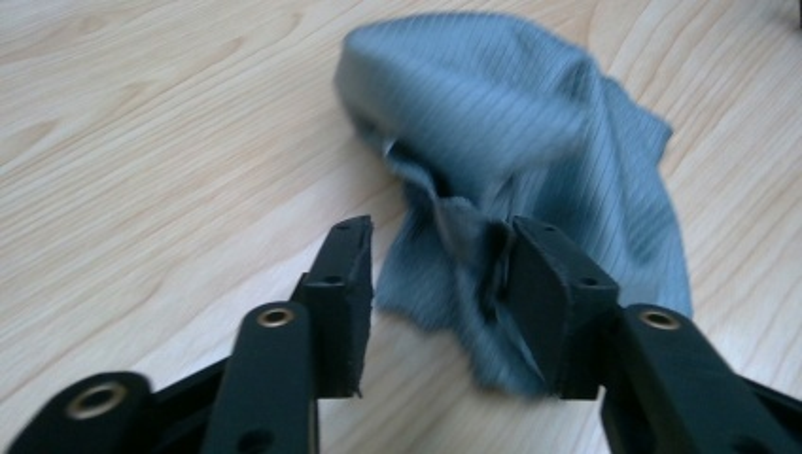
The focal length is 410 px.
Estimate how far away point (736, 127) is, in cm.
16.9
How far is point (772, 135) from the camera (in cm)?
16.7
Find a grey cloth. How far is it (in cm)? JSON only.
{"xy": [511, 135], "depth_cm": 9.4}
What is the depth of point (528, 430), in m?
0.106
